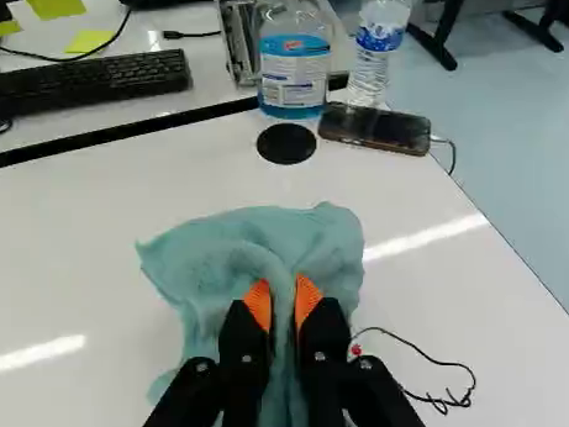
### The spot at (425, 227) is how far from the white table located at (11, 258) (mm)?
About 498 mm

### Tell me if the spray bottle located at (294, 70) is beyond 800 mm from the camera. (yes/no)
No

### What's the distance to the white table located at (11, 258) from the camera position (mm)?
About 334 mm

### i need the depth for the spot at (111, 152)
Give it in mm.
About 444 mm

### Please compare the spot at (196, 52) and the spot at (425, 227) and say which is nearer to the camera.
The spot at (425, 227)

